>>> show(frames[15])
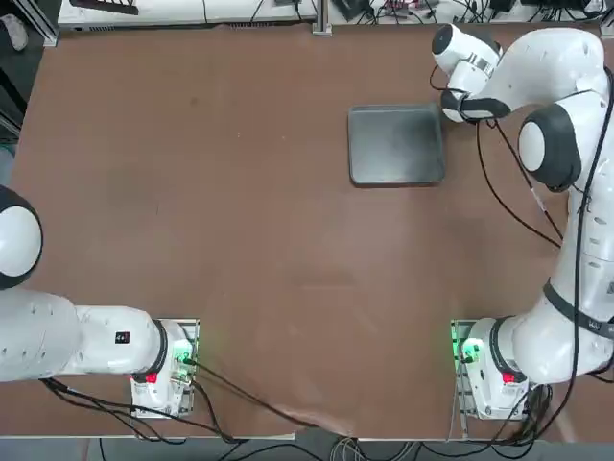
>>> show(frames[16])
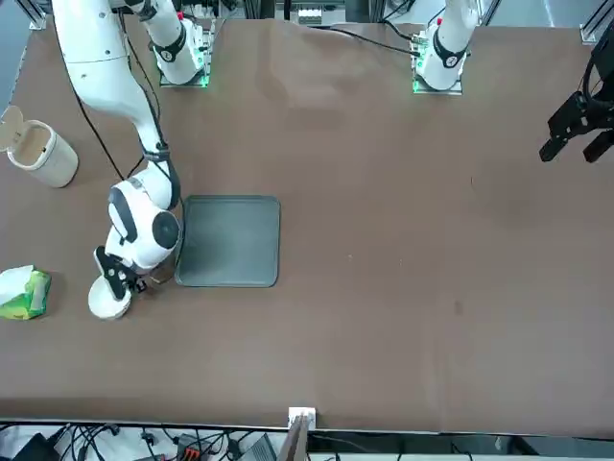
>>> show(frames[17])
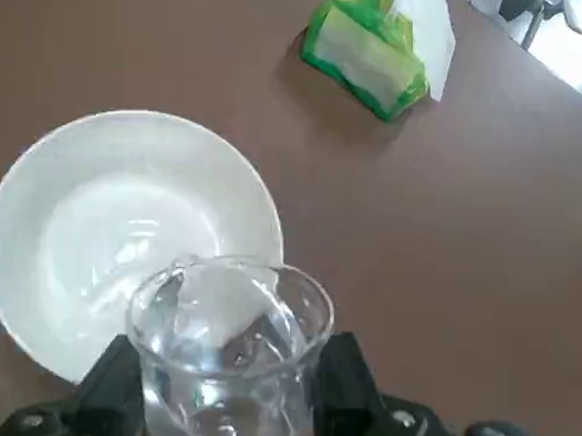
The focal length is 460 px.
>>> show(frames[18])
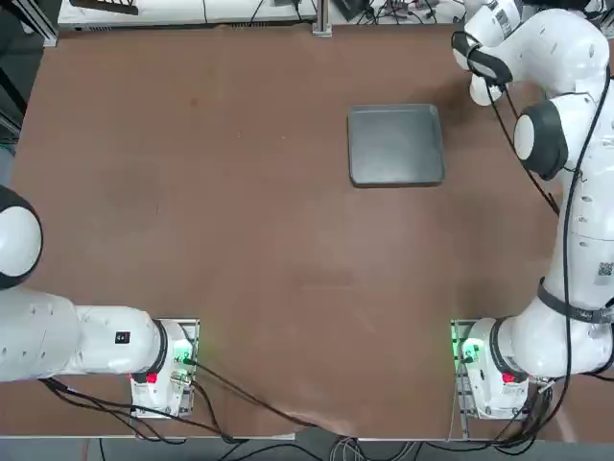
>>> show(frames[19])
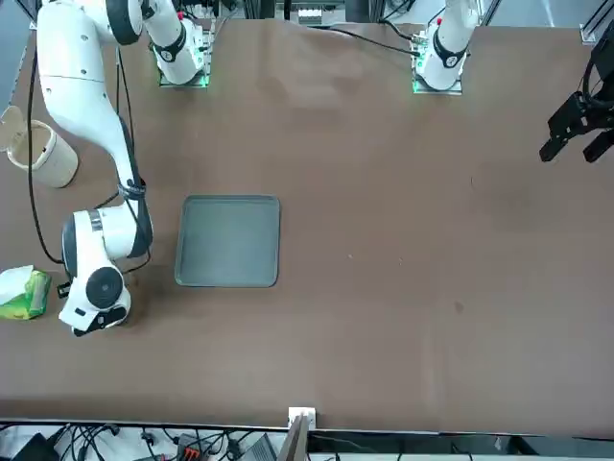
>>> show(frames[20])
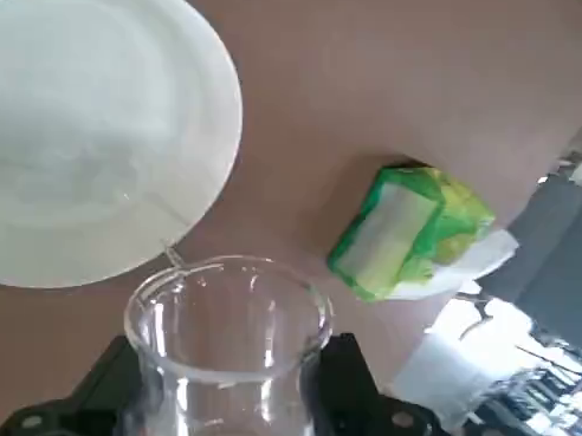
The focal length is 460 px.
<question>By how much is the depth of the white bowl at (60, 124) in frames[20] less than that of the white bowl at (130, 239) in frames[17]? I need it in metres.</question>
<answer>0.050 meters.</answer>
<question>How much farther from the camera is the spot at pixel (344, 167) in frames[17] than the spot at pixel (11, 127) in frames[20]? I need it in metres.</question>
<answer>0.174 meters.</answer>
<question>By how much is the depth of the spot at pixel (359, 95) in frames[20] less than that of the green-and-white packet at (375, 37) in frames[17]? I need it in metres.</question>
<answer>0.053 meters.</answer>
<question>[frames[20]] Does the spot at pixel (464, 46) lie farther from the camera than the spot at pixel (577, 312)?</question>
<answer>Nope.</answer>
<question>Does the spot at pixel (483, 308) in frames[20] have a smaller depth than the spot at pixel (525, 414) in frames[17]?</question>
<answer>Nope.</answer>
